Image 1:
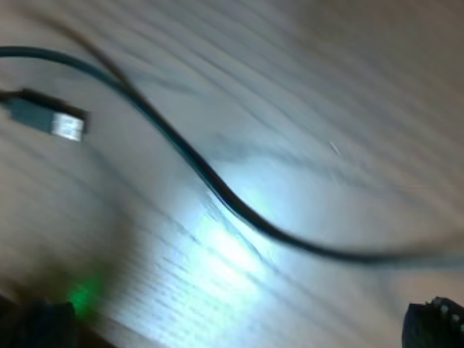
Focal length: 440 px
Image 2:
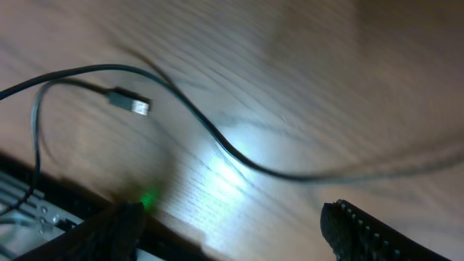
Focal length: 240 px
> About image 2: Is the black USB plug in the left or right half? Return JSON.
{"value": "left"}
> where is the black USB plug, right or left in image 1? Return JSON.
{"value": "left"}
